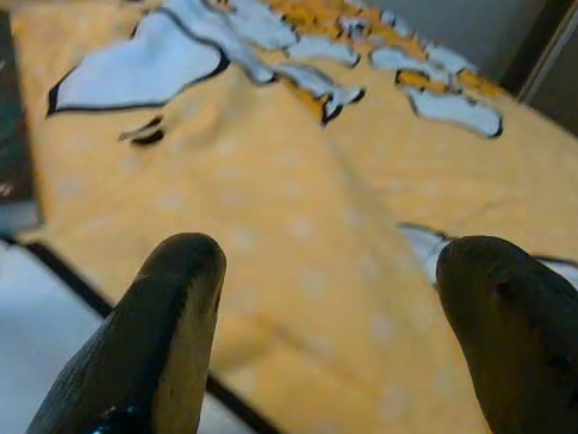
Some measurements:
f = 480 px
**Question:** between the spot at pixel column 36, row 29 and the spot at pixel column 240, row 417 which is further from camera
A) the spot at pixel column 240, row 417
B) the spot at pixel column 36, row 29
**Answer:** B) the spot at pixel column 36, row 29

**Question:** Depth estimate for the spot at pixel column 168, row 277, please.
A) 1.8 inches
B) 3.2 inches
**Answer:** B) 3.2 inches

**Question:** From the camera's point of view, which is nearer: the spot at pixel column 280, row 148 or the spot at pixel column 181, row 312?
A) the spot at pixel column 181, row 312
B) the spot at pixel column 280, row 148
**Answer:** A) the spot at pixel column 181, row 312

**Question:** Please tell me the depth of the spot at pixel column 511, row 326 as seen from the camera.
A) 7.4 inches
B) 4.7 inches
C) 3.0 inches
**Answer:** C) 3.0 inches

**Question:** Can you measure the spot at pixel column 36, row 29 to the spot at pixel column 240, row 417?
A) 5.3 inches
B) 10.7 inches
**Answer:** B) 10.7 inches

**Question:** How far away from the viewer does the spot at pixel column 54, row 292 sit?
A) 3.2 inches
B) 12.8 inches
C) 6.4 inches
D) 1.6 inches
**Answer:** C) 6.4 inches

